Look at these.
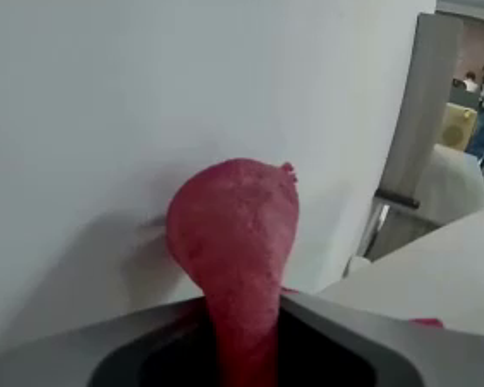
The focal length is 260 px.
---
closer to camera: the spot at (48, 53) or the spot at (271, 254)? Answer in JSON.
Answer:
{"answer": "spot at (48, 53)"}
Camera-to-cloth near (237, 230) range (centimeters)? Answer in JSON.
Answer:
{"answer_cm": 9.2}
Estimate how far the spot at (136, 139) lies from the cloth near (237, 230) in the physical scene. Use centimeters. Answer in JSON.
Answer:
{"answer_cm": 5.2}
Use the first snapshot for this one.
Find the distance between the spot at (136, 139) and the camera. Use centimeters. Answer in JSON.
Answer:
{"answer_cm": 9.5}
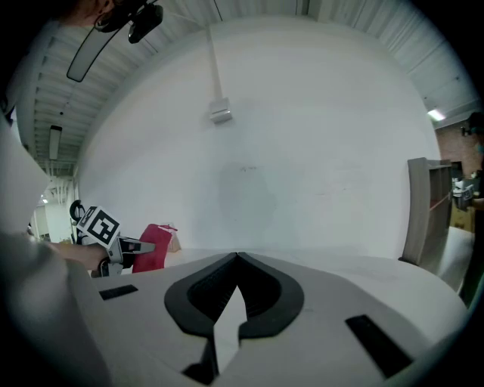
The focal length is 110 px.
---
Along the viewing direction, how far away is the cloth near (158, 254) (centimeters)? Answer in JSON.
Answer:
{"answer_cm": 25.8}
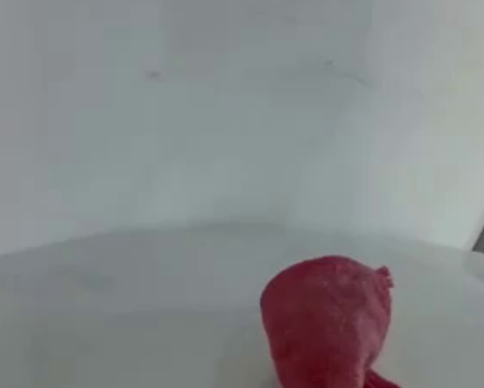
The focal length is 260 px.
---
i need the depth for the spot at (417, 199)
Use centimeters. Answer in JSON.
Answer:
{"answer_cm": 39.8}
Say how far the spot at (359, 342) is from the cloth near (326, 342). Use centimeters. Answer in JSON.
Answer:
{"answer_cm": 1.2}
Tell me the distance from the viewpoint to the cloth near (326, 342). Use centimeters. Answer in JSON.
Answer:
{"answer_cm": 7.6}
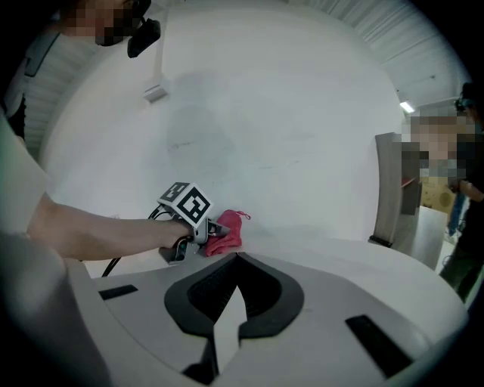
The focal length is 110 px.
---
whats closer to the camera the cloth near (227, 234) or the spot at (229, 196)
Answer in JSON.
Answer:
{"answer": "cloth near (227, 234)"}
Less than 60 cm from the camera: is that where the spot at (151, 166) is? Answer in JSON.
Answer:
{"answer": true}
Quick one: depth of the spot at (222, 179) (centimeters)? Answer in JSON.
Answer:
{"answer_cm": 36.0}
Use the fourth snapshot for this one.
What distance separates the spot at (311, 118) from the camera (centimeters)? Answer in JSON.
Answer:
{"answer_cm": 33.4}
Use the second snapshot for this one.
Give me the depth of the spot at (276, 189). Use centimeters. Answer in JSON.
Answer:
{"answer_cm": 40.1}
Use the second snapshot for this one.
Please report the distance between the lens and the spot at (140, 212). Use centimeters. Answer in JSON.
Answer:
{"answer_cm": 54.1}
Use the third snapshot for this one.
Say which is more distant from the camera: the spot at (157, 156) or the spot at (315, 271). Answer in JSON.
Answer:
{"answer": "spot at (157, 156)"}
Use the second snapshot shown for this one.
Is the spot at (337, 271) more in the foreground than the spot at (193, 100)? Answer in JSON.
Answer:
{"answer": true}
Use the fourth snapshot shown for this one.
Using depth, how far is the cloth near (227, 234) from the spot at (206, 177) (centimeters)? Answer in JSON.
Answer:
{"answer_cm": 18.9}
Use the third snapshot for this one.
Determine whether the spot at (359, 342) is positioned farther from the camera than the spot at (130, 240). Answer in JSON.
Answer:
{"answer": false}
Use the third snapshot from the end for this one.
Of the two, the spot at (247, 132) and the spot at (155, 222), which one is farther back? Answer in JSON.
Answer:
{"answer": "spot at (155, 222)"}
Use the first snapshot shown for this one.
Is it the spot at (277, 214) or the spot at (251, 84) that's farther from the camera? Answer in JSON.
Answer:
{"answer": "spot at (251, 84)"}
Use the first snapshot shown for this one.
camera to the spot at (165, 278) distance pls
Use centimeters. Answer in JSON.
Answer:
{"answer_cm": 13.7}
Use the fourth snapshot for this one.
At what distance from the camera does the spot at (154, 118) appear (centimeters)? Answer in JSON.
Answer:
{"answer_cm": 30.5}
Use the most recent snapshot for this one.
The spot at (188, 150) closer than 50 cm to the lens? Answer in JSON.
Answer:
{"answer": true}
